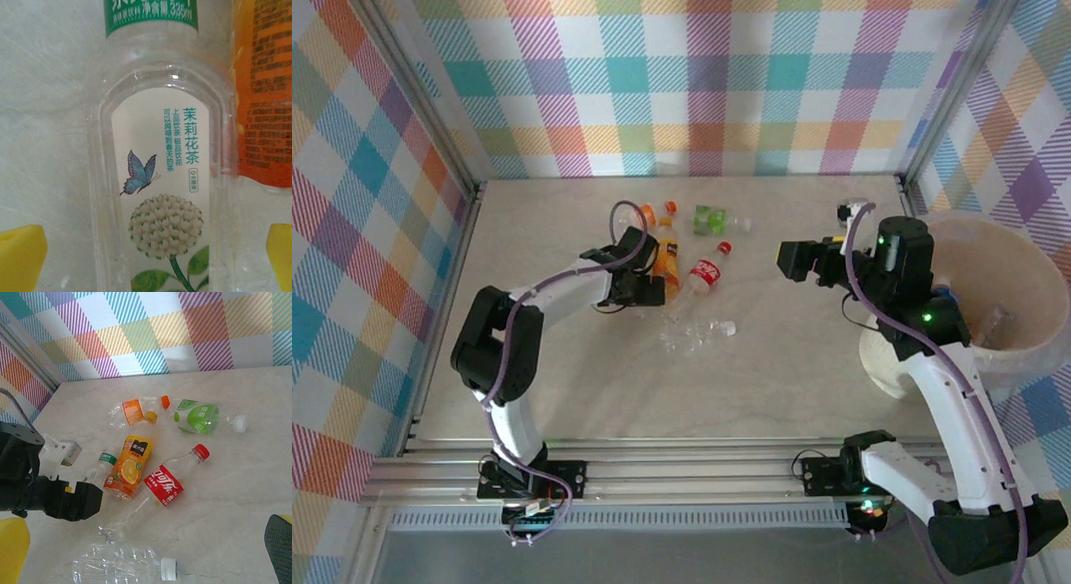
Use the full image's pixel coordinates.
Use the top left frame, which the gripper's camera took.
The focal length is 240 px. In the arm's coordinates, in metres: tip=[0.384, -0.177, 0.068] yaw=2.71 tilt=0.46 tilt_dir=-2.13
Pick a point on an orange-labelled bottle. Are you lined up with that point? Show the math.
Orange-labelled bottle: at (291, 91)
Going straight down, the gripper lands at: (156, 237)
Gap right in the picture ≈ 0.046 m
Gap up in the picture ≈ 0.054 m
Picture right, in the arm's axes = (cos(yaw), sin(yaw)) = (cos(2.71), sin(2.71)) = (-0.908, 0.418)
Picture up, in the arm's axes = (-sin(yaw), cos(yaw)) = (-0.418, -0.908)
Move = gap right · picture right + gap up · picture up = 0.046 · (-0.908, 0.418) + 0.054 · (-0.418, -0.908) = (-0.064, -0.030) m
Target = tip + move = (0.384, -0.177) + (-0.064, -0.030) = (0.320, -0.207) m
Distance to move = √((-0.064)² + (-0.030)²) = 0.071 m
Lined up (within 0.02 m)? 0.071 ≥ 0.02, so no
